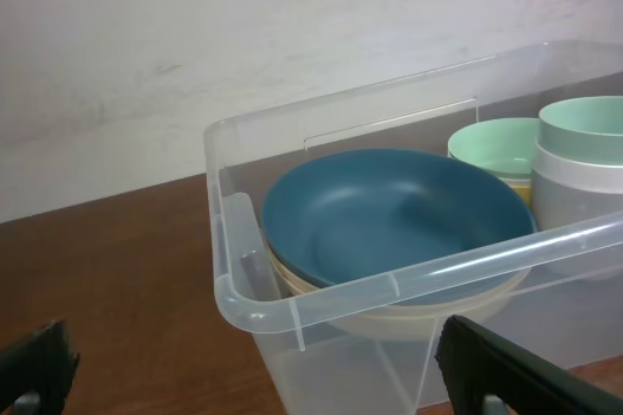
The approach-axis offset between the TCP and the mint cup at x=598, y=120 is 0.20 m.
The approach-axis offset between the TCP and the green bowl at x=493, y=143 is 0.33 m.
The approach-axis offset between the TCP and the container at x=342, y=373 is 0.08 m.
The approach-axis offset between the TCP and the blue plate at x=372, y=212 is 0.26 m.
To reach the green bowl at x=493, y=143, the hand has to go right.
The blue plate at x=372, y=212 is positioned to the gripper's right.
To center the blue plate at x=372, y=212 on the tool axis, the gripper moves 0.11 m right and 0.10 m down.
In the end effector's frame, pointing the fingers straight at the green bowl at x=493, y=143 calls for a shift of 0.25 m right and 0.05 m down.
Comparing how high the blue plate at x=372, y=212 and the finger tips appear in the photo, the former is higher.
